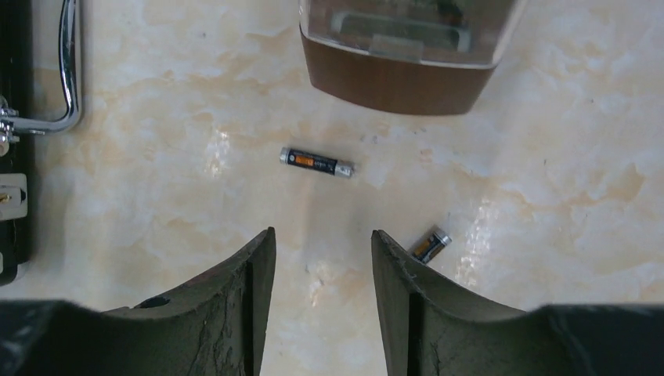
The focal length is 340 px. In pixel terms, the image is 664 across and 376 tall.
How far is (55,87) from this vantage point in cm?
22.1

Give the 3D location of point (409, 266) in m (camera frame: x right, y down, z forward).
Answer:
(0.023, 0.023, 0.101)

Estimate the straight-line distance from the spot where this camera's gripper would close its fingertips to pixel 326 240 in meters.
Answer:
0.058

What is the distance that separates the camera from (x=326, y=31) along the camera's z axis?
13.3 cm

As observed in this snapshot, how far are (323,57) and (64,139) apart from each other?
0.635ft

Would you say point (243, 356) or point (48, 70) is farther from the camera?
point (48, 70)

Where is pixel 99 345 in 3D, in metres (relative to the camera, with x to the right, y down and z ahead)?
(-0.028, 0.018, 0.040)

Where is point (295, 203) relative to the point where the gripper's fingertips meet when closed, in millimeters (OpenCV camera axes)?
(-18, -13, 58)

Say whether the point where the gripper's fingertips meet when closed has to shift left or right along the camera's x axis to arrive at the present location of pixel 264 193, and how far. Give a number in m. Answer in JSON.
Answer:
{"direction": "left", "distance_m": 0.038}

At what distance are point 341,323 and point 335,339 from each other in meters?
0.011

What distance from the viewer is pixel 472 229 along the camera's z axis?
0.194 meters

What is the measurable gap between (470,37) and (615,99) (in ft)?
0.379

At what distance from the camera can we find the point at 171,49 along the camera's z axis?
0.210 metres

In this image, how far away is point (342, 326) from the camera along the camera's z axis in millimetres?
208

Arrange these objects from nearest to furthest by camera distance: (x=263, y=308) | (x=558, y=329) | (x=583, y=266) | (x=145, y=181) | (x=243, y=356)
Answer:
(x=558, y=329)
(x=243, y=356)
(x=263, y=308)
(x=583, y=266)
(x=145, y=181)

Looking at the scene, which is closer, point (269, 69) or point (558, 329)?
point (558, 329)

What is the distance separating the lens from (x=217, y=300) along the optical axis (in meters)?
0.075

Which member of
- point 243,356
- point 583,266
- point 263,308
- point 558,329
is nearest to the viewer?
point 558,329

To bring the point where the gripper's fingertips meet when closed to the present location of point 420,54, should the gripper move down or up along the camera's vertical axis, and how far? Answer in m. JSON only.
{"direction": "up", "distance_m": 0.073}

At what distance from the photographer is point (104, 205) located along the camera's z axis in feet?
0.736

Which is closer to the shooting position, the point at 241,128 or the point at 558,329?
the point at 558,329

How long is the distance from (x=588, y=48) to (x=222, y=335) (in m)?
0.221

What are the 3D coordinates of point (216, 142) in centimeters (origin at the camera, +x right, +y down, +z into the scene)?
(-7.2, -3.0, 21.1)

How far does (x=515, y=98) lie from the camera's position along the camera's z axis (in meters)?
0.186

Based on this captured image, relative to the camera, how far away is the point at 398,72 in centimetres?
14.1

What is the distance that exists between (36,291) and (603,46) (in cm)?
38.7

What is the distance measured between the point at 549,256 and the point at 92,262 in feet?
0.948
